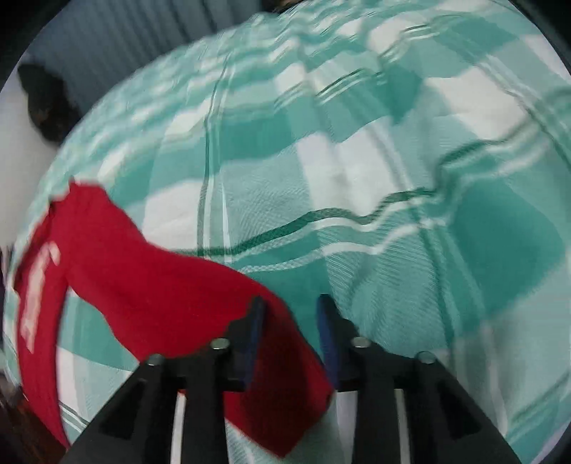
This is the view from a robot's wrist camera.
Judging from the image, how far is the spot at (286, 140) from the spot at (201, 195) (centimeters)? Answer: 8.5 centimeters.
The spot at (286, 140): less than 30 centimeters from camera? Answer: Yes.
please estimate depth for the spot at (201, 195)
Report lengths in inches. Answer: 6.8 inches.
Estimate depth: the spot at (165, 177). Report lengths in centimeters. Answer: 19.7 centimeters.
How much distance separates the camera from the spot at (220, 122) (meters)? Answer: 0.212 meters.
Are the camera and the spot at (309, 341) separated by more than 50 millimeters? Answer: Yes.
